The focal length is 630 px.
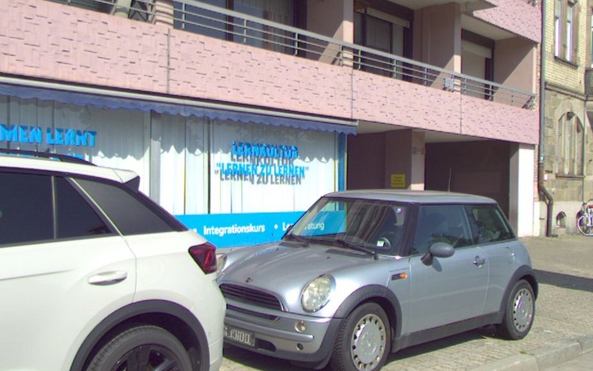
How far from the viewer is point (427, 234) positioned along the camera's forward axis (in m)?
6.34

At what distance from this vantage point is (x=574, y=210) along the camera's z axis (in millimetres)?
20852

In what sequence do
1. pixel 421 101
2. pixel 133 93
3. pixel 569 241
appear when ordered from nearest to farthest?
pixel 133 93 → pixel 421 101 → pixel 569 241

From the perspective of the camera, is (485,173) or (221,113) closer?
(221,113)

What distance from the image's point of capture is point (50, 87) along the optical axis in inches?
288

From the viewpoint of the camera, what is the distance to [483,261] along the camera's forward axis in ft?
19.6

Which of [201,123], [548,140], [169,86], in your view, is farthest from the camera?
[548,140]

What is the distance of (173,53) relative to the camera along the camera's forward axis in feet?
29.3

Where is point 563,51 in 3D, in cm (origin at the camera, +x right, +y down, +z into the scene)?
(812, -396, 2056)

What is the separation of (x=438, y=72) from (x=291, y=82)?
6005 mm

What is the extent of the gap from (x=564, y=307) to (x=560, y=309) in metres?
0.09

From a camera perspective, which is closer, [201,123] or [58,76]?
[58,76]

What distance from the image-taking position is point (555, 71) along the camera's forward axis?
1959 centimetres

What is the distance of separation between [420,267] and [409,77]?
1137 centimetres

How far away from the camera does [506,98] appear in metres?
19.3

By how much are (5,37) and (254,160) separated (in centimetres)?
456

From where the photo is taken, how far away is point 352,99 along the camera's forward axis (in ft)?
39.7

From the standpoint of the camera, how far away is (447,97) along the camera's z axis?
14784 mm

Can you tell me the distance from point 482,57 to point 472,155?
2.83m

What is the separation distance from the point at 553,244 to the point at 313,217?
463 inches

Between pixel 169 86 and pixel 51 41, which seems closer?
pixel 51 41

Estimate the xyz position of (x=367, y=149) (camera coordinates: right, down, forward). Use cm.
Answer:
(181, -91, 1701)

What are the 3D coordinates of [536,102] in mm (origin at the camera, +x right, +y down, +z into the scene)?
(6687, -2241, 18747)
